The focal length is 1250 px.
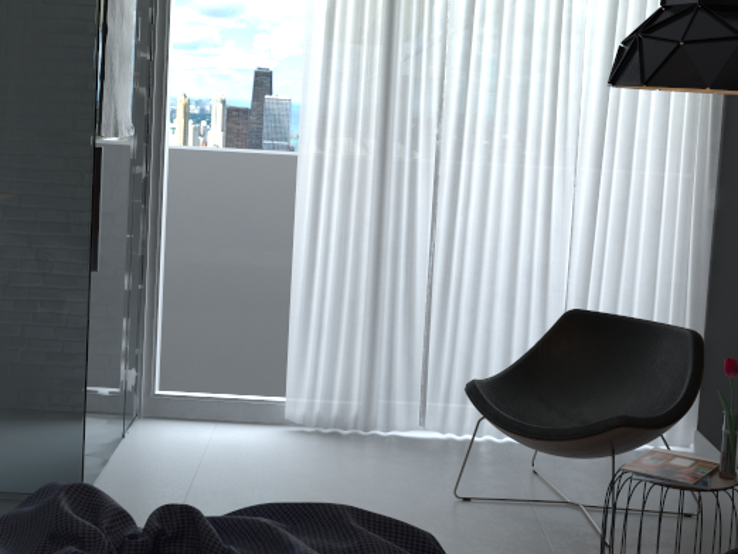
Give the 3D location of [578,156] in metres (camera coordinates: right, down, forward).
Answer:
(0.92, -0.53, 5.47)

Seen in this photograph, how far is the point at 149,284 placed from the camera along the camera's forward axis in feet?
18.4

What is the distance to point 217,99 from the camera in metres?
5.54

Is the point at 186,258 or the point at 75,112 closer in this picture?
the point at 75,112

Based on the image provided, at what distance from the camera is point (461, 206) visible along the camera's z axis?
18.2ft

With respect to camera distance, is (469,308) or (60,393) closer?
(60,393)

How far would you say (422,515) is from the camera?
459cm

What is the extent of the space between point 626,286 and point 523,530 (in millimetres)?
1506

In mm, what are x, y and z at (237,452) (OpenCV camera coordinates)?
(-548, 728, 5226)

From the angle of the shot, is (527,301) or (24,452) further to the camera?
(527,301)

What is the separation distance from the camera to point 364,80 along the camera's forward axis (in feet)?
17.8

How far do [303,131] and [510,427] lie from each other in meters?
1.69

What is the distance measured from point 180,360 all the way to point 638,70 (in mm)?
2907

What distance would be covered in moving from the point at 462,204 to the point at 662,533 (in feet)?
5.58

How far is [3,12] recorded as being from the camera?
425 centimetres

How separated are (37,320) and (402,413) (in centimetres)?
185

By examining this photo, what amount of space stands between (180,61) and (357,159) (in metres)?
0.90

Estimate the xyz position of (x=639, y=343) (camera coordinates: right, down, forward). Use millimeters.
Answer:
(1066, 261, 4962)

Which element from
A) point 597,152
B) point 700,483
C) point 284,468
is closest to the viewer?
point 700,483

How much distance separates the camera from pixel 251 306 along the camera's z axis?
5.68 m

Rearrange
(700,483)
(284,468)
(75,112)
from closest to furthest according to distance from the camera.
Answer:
1. (700,483)
2. (75,112)
3. (284,468)

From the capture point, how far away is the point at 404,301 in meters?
5.55

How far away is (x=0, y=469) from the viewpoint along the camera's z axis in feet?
14.7
